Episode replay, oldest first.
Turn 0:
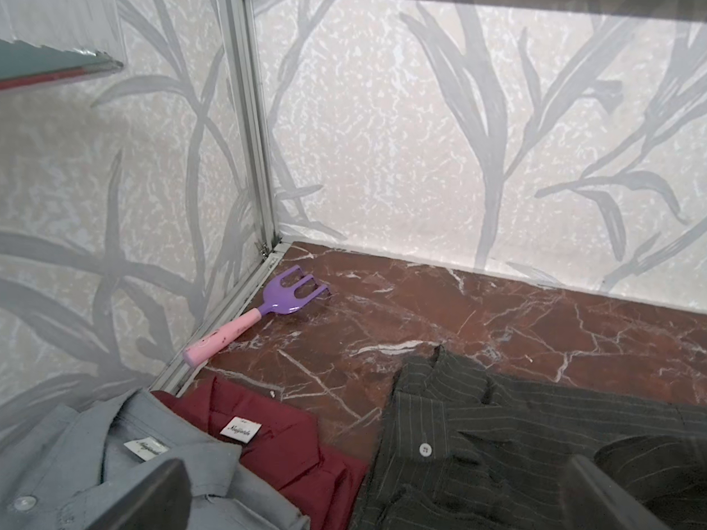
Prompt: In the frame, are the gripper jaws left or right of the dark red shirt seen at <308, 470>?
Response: right

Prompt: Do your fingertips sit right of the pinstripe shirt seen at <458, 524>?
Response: No.

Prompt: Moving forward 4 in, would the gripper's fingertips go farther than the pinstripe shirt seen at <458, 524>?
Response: No.

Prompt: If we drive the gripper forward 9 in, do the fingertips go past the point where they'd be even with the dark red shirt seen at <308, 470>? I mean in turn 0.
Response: Yes.

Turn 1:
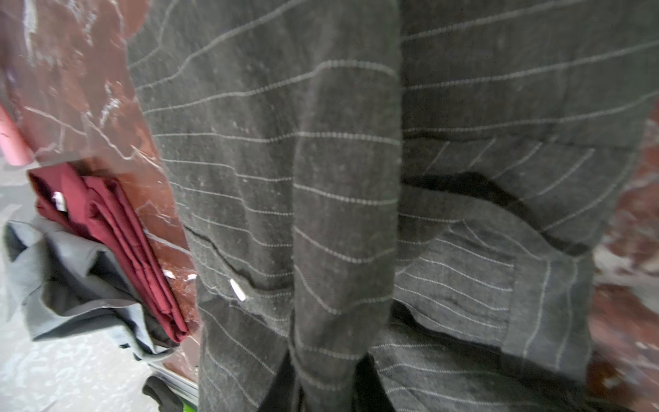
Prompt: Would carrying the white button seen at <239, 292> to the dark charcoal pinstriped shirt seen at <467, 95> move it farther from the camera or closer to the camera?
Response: closer

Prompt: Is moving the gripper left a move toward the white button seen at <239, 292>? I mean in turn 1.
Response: Yes.

